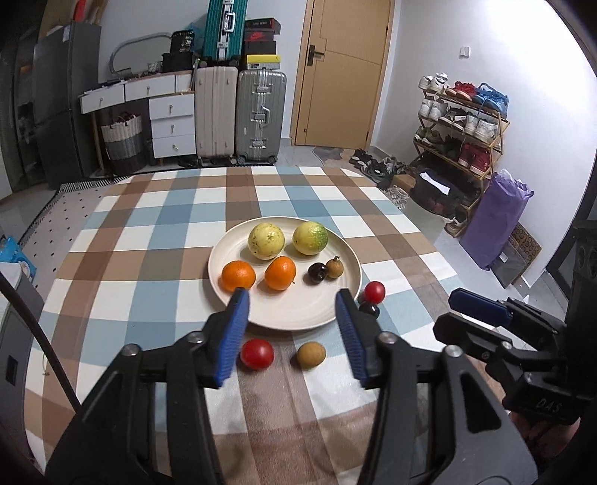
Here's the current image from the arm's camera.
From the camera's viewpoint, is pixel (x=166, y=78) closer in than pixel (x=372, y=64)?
Yep
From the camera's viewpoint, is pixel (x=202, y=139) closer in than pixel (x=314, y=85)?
Yep
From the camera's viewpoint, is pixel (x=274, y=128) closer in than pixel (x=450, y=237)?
Nope
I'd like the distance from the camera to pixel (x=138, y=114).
I'd estimate 1.36 meters.
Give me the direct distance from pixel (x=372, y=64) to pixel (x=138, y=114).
Roughly 2.29 meters.
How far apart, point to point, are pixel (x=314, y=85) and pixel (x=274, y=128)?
~0.78 meters
